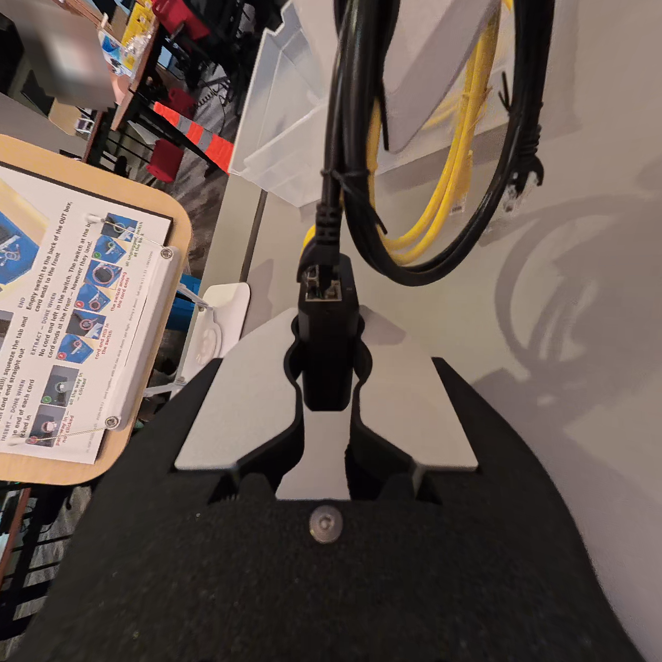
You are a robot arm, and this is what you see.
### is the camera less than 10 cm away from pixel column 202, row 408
yes

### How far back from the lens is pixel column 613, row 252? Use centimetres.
16.7 cm

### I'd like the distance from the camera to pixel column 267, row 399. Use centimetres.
7.9 cm

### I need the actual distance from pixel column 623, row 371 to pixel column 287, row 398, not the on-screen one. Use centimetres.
18.8 cm

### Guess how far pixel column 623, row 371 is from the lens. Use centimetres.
15.3 cm

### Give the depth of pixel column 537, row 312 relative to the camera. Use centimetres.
18.5 cm

